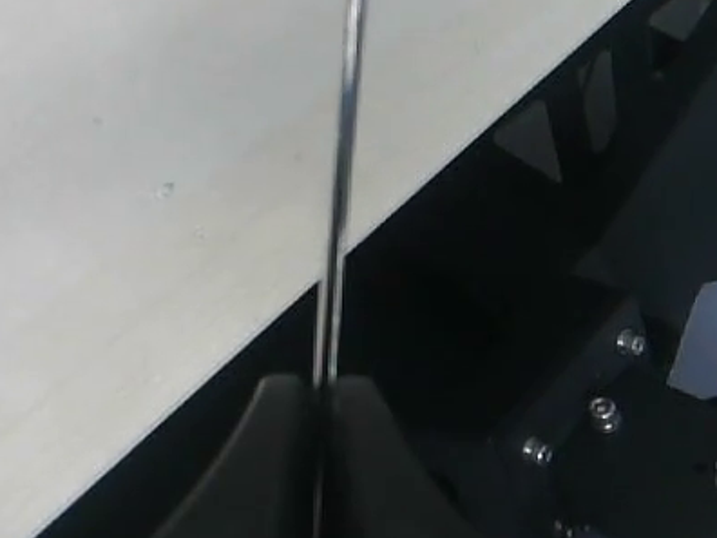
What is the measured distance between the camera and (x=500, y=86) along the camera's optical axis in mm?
267

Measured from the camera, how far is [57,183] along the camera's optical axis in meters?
0.18

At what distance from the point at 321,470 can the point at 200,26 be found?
0.413 feet

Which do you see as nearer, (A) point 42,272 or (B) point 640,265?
(A) point 42,272

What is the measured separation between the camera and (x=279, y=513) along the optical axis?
0.277 feet

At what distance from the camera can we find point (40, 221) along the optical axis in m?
0.18

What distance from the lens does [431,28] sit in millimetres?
243

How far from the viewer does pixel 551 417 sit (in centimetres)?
28.6

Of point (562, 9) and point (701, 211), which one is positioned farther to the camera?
point (701, 211)

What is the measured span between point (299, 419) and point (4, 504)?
0.12 m

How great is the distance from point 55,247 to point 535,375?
0.534 ft

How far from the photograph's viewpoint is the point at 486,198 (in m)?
0.46

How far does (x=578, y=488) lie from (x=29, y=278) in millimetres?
184

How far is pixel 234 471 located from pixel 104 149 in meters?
0.12

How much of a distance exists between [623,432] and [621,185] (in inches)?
7.74

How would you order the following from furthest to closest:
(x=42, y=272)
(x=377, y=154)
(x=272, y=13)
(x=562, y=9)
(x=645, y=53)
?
(x=645, y=53) > (x=562, y=9) > (x=377, y=154) > (x=272, y=13) > (x=42, y=272)

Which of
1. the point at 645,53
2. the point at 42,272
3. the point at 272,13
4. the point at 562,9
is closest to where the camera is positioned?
the point at 42,272

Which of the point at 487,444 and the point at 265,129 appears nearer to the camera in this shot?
the point at 265,129

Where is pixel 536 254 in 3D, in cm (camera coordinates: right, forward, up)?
(9.1, 46.5, 0.8)

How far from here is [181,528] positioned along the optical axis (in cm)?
8.1

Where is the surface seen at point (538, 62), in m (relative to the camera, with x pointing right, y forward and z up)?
(0.056, 0.276, 0.064)

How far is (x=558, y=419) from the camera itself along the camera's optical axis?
28.8 centimetres

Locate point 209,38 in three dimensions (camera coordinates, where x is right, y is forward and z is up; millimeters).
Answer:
(-34, 199, 52)
